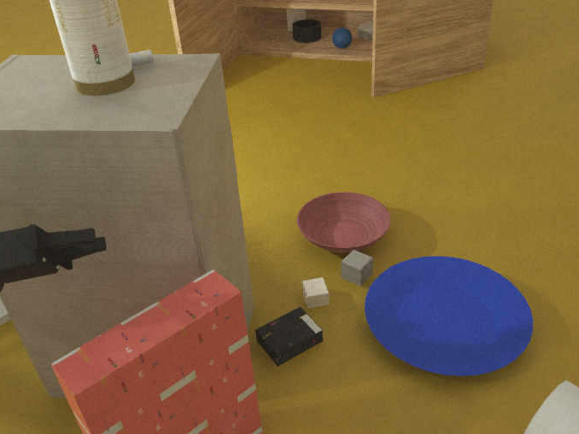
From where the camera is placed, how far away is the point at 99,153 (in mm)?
612

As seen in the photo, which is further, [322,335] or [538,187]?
[538,187]

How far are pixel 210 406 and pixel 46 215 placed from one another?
290 mm

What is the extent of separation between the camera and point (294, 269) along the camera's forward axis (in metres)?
1.085

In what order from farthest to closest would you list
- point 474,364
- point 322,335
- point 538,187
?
point 538,187
point 322,335
point 474,364

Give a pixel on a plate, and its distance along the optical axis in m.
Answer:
(449, 315), 0.963 m

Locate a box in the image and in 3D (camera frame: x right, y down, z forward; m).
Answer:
(289,336), at (0.000, 0.187, 0.918)

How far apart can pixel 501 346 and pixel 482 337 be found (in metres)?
0.033

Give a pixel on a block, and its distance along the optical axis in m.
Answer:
(315, 293), 0.991 m

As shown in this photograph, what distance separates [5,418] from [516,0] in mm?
2253

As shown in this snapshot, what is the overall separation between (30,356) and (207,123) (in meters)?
0.428

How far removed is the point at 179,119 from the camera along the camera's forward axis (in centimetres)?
60.4

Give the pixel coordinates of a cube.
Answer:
[357, 267]

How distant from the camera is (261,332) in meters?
0.928

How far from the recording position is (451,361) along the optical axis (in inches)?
34.70

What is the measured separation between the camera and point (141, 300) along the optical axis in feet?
2.422

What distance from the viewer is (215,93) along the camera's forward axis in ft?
2.398

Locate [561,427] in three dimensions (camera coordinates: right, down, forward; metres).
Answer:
(0.151, 0.117, 0.319)

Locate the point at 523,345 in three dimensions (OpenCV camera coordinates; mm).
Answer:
(356, 196, 878)

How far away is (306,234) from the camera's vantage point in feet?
3.697
